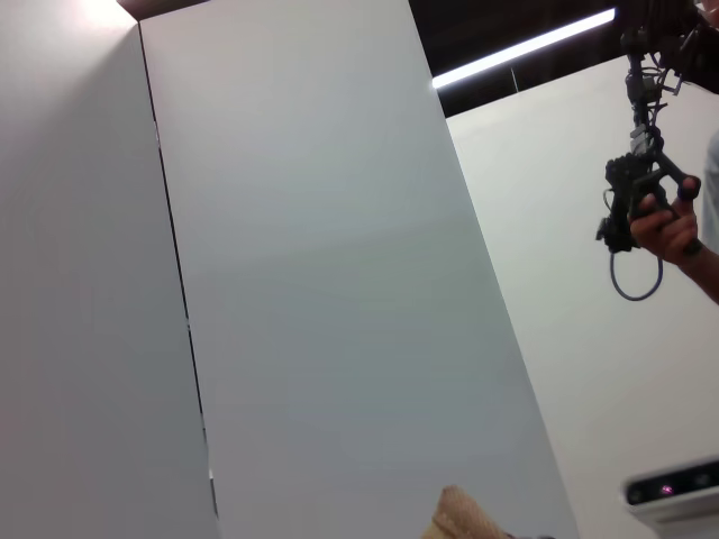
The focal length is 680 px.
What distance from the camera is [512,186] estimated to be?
313.5 cm

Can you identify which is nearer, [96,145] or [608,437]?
[96,145]

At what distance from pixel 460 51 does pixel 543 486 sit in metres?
4.116

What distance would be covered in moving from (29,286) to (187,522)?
0.338 m

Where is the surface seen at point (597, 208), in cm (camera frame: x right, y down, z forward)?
(106.1, -27.9, 298.4)

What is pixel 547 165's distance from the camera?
3123mm

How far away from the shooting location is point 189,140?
3.331ft

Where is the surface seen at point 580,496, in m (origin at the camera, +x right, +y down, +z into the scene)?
(0.858, 0.847, 2.601)

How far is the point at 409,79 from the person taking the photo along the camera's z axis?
96.7 cm

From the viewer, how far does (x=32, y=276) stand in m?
0.695

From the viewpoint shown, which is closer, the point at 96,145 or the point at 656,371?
the point at 96,145

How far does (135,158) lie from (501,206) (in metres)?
2.374

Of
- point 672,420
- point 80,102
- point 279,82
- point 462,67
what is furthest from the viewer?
point 462,67

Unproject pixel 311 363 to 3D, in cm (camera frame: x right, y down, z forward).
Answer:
(-5.3, 12.0, 89.9)

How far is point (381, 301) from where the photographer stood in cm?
89.9

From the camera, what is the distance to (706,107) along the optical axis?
111.24 inches

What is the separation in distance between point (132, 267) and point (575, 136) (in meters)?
2.678

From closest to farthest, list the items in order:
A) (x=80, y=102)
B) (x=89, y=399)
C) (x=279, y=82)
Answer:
(x=89, y=399) < (x=80, y=102) < (x=279, y=82)

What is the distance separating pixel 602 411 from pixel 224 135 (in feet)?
7.117

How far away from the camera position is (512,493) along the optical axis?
814 millimetres

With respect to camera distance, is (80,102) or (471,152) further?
(471,152)

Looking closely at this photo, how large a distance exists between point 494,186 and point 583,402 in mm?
1043

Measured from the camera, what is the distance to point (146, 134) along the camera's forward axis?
1.006m
